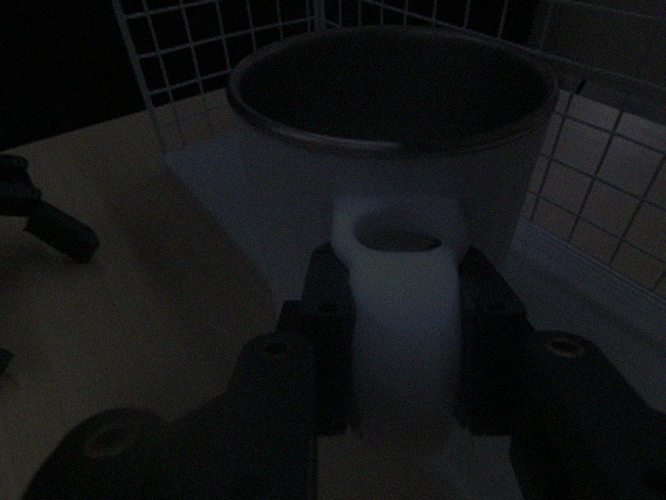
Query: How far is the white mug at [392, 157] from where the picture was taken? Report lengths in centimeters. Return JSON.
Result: {"value_cm": 9.2}
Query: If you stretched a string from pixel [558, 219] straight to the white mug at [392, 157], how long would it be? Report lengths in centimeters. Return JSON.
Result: {"value_cm": 23.5}
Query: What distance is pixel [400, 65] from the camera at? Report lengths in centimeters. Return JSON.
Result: {"value_cm": 18.3}
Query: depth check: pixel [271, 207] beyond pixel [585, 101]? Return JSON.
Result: {"value": false}
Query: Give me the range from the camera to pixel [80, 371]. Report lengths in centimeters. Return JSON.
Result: {"value_cm": 23.2}
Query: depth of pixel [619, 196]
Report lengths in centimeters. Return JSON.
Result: {"value_cm": 30.6}
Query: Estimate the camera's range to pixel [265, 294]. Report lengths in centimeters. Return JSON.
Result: {"value_cm": 26.4}
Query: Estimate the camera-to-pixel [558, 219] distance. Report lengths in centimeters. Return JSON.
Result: {"value_cm": 28.5}
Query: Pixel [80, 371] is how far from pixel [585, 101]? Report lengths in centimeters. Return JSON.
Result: {"value_cm": 46.8}
